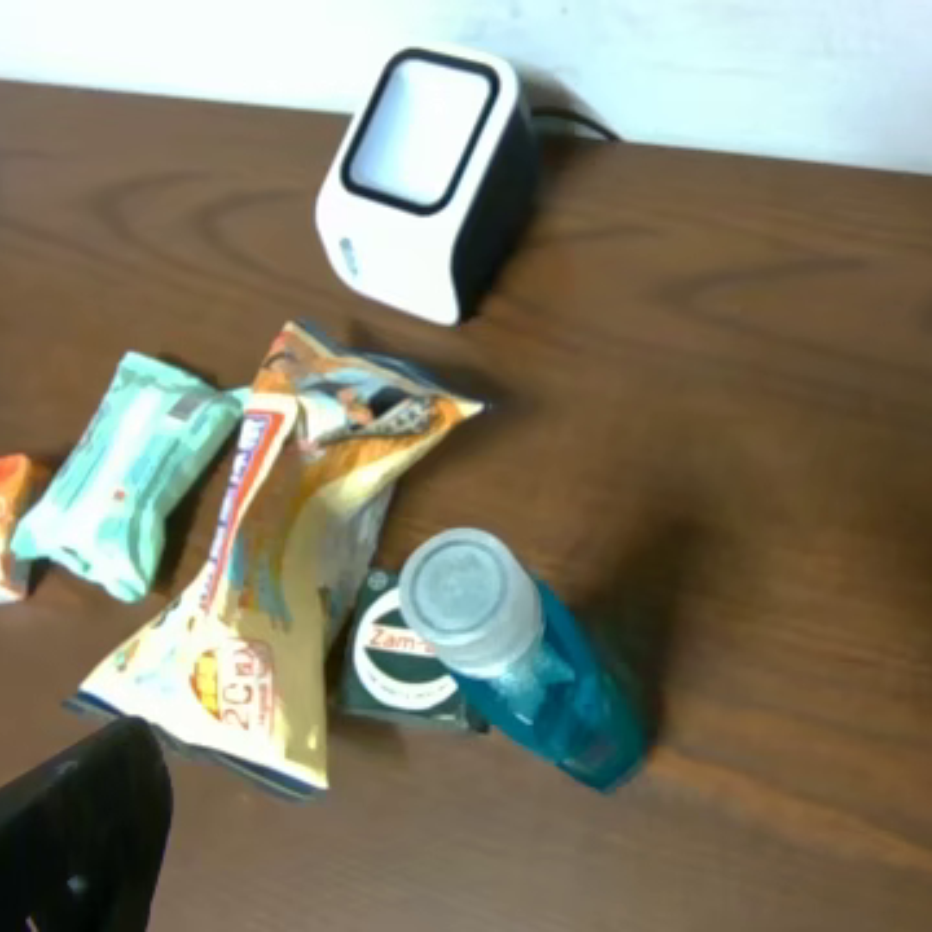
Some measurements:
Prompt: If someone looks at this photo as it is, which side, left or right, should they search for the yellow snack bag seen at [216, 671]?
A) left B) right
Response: A

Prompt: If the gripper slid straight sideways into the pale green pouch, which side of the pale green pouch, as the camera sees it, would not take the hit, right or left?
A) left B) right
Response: A

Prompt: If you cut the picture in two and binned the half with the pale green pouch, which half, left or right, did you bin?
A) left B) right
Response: A

